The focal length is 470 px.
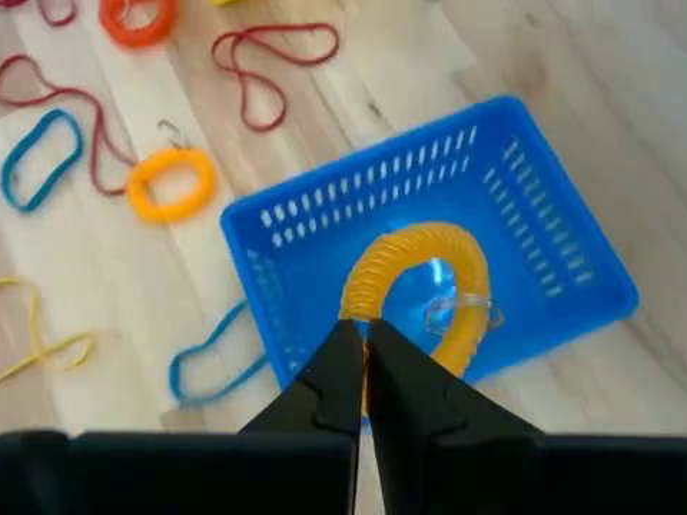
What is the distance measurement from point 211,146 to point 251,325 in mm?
116

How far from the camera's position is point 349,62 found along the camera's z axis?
11.90 inches

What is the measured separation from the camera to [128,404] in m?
0.247

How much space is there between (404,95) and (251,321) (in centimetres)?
16.8

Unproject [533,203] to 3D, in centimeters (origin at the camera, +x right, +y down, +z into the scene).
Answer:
(9.4, -2.7, 23.7)

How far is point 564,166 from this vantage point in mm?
279

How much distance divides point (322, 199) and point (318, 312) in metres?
0.063

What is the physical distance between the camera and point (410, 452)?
0.068m

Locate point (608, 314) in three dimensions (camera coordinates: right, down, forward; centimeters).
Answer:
(10.9, 2.3, 19.7)

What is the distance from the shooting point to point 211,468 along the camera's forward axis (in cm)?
3.4

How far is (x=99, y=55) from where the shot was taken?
1.016 ft

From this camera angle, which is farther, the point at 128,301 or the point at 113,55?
the point at 113,55

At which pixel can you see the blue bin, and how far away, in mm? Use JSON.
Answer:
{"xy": [546, 243], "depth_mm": 238}

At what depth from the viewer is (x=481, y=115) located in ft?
0.743

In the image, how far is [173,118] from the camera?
0.295 m

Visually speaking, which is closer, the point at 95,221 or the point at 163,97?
the point at 95,221

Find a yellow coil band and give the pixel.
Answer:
(420, 288)

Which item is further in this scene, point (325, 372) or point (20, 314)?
point (20, 314)

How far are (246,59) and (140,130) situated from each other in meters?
0.084
